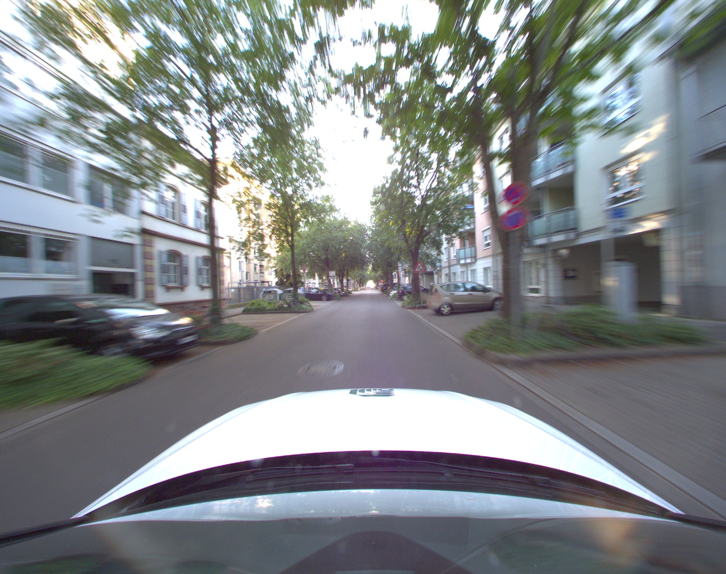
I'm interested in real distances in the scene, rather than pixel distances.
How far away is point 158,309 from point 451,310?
11.2 m

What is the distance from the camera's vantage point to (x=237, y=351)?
7.15 m

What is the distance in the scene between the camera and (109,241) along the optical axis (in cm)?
1152

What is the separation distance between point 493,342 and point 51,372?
7689 millimetres

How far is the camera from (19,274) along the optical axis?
28.1 feet

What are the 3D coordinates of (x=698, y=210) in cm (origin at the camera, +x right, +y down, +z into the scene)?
(896, -200, 737)

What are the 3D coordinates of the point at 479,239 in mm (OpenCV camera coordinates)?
(9174, -3734, 22366)

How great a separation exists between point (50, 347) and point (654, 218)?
49.8ft

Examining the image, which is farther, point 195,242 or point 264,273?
point 264,273

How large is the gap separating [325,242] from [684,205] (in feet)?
87.6

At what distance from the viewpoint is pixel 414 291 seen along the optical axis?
18.1 m

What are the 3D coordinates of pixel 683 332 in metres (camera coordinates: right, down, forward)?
(6.10, 0.90, 5.26)

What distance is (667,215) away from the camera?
321 inches

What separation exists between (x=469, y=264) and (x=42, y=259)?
2553 centimetres

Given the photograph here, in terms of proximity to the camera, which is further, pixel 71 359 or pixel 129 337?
pixel 129 337

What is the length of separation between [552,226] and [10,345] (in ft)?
56.2

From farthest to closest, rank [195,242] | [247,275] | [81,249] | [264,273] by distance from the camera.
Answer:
[264,273] → [247,275] → [195,242] → [81,249]

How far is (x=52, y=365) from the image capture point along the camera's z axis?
4.38 metres

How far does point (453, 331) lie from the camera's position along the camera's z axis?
28.7ft

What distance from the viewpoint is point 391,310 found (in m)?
16.9

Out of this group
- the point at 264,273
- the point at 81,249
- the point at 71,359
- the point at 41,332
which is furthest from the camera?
the point at 264,273

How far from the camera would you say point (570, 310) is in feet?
19.7

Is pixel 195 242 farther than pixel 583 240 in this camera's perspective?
Yes
